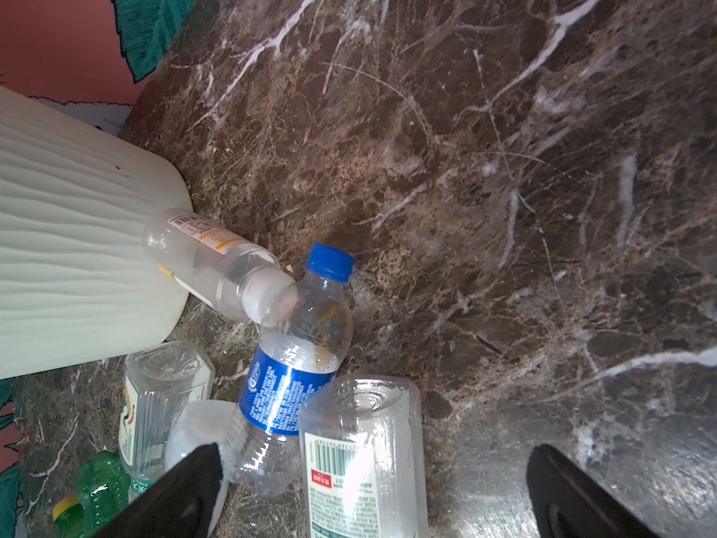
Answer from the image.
**Measuring each object's horizontal distance from the right edge of the image, which is closer, the white-labelled bottle seen at [360, 473] or the orange-marked label seen at [216, 236]?**
the white-labelled bottle

**A shout from the camera bounces off each object. Which of the orange-marked label seen at [216, 236] or the white-labelled bottle seen at [360, 473] sends its echo back quicker?**
the white-labelled bottle

**Cutting away the image from the top down, is the orange-marked label seen at [216, 236] gone before the white-labelled bottle seen at [360, 473]?**
yes

**Seen from the camera, in which direction would pushing the white-labelled bottle seen at [360, 473] sideways never bring it nearer to the orange-marked label seen at [216, 236]: left or right?**
right

